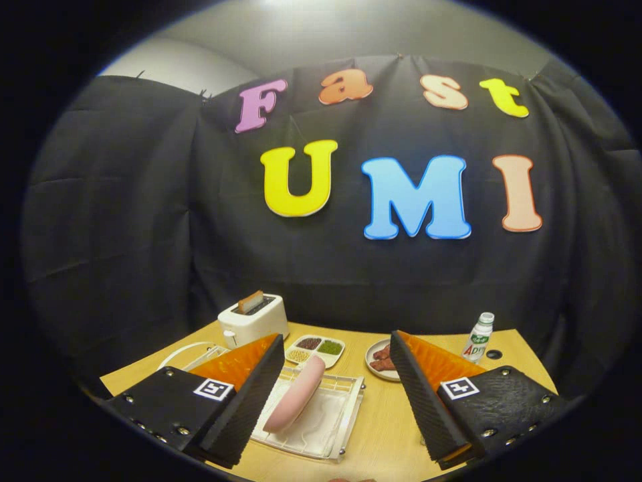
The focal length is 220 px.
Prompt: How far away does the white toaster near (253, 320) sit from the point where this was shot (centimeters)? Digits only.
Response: 49.6

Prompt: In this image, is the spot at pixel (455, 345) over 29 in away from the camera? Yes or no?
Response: No

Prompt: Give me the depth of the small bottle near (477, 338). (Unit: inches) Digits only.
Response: 13.5

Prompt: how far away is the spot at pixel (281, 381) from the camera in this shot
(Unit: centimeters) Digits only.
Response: 41.0

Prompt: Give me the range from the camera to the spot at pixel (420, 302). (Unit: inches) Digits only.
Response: 25.2

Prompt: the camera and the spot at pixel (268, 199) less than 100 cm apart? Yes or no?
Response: Yes

